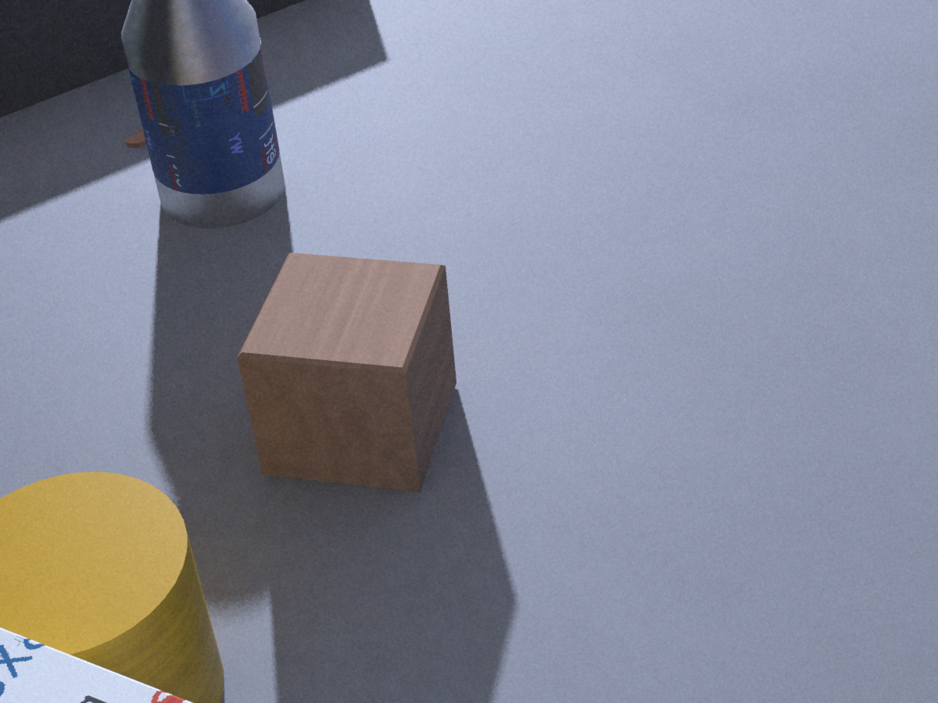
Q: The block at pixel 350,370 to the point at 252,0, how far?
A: Roughly 299mm
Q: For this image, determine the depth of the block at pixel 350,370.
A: Roughly 425mm
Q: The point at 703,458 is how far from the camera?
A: Roughly 456mm
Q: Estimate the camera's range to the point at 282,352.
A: Roughly 430mm
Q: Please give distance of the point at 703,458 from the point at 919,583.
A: Roughly 73mm
